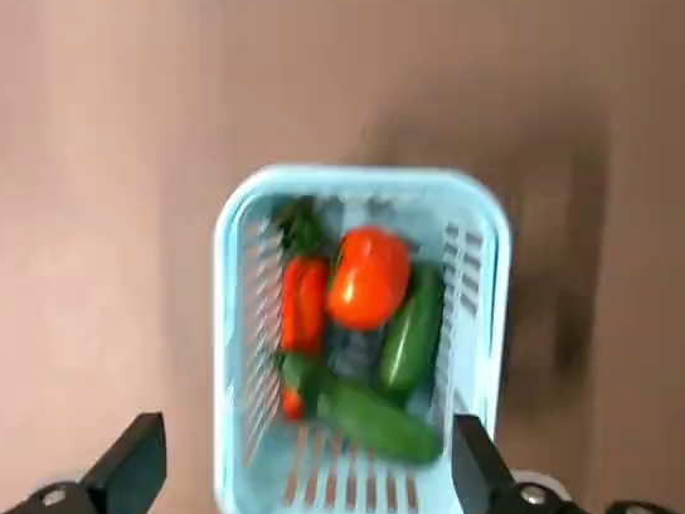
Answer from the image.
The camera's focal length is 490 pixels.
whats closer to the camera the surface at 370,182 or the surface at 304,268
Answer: The surface at 370,182
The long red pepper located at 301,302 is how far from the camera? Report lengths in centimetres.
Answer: 45.1 cm
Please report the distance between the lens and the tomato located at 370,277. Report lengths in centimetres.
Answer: 40.7 cm
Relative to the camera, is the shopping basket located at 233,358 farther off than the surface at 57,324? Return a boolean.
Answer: False
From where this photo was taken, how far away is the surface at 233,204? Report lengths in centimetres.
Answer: 32.8 cm
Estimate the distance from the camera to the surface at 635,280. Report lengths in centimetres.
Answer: 47.6 cm
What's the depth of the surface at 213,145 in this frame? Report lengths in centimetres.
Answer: 47.2 cm
